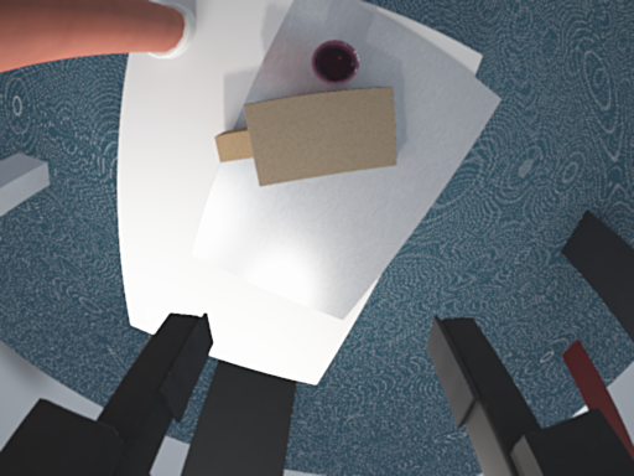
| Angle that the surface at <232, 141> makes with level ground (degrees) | 0 |
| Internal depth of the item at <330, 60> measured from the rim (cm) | 5.2 |
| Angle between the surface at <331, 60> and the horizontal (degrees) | 0 |
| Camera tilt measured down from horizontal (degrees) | 59 |
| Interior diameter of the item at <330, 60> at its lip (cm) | 5.1 |
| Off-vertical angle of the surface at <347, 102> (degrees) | 78 |
